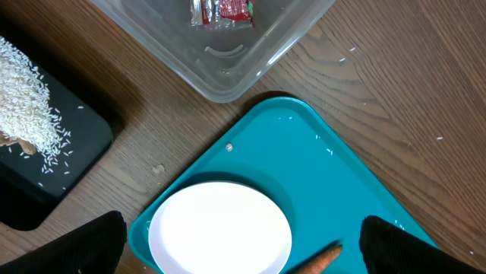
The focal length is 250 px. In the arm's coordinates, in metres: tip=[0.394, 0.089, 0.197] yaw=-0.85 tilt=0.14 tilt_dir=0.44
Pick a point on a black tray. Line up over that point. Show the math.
Black tray: pixel (29, 200)
Spot straight below the gripper: (236, 112)
Error right in the image ~ -0.267 m
Error up in the image ~ -0.117 m
Image right, in the arm's axes = (cos(yaw), sin(yaw)) = (cos(-0.85), sin(-0.85)) = (0.660, -0.751)
Image up, in the arm's axes = (-sin(yaw), cos(yaw)) = (0.751, 0.660)
Move = error right * image right + error up * image up = -0.267 * (0.660, -0.751) + (-0.117) * (0.751, 0.660) = (-0.264, 0.123) m
New position = tip + move = (0.394, 0.089) + (-0.264, 0.123) = (0.130, 0.212) m
Distance to move = sqrt((-0.264)**2 + 0.123**2) = 0.291 m
Lined up before the move (within 0.02 m)? 0.291 >= 0.02, so no
